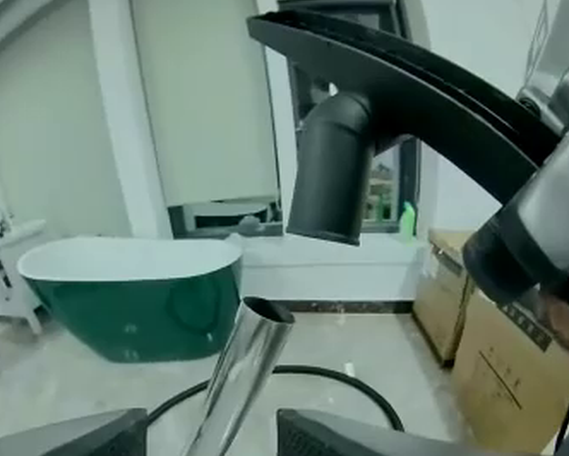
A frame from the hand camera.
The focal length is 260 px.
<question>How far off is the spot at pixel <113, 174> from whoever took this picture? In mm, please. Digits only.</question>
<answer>1557</answer>
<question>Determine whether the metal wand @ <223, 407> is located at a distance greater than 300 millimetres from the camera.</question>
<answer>Nope.</answer>
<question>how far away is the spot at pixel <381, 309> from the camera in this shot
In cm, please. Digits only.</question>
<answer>160.3</answer>
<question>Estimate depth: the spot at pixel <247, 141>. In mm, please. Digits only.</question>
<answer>1550</answer>
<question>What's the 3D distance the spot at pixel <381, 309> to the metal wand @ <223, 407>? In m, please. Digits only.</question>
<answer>1.661</answer>
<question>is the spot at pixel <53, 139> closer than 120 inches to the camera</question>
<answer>Yep.</answer>
